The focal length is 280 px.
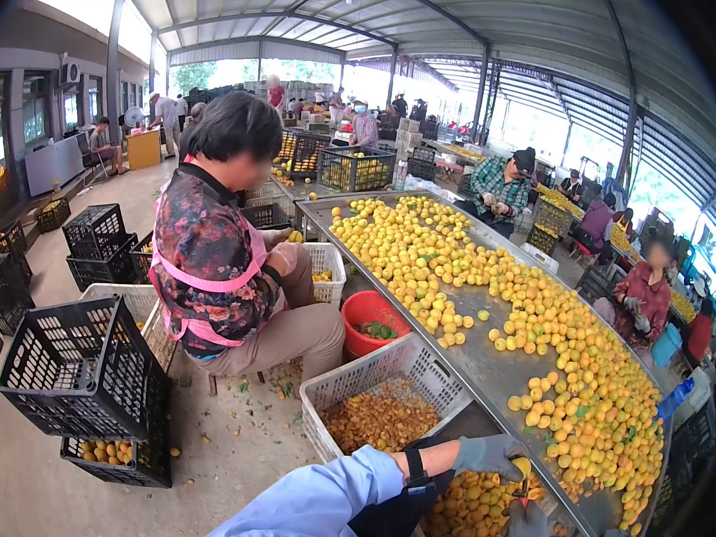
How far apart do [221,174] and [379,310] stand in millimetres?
916

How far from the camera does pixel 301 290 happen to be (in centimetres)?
107.0

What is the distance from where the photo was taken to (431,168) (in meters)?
3.997

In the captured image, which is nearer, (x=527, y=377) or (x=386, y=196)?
(x=527, y=377)

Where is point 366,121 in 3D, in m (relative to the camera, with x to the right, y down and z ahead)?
(0.142, -1.862, 3.133)

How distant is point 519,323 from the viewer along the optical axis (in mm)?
913

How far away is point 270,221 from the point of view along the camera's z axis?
1.803m

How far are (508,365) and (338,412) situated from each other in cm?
64.2

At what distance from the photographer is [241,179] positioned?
1.995 ft

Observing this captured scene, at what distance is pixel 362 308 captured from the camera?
1.240 m

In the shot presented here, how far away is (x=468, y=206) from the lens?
2072mm

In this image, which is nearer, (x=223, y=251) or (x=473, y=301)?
(x=223, y=251)

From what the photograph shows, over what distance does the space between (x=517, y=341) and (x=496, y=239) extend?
920 millimetres

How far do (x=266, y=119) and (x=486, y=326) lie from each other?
956 millimetres

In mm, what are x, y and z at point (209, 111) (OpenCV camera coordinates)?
(-336, -381, 504)

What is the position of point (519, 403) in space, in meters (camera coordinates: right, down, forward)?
(0.476, 0.374, 0.623)

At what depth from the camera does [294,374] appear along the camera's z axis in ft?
3.539

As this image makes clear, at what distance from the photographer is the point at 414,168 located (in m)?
4.308

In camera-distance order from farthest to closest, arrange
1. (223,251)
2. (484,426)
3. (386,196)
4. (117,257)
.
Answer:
1. (386,196)
2. (117,257)
3. (484,426)
4. (223,251)

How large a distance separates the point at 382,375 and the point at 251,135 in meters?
0.982

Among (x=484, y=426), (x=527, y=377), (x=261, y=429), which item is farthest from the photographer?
(x=484, y=426)

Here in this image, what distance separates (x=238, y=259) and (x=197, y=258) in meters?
0.095

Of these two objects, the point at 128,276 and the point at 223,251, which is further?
the point at 128,276
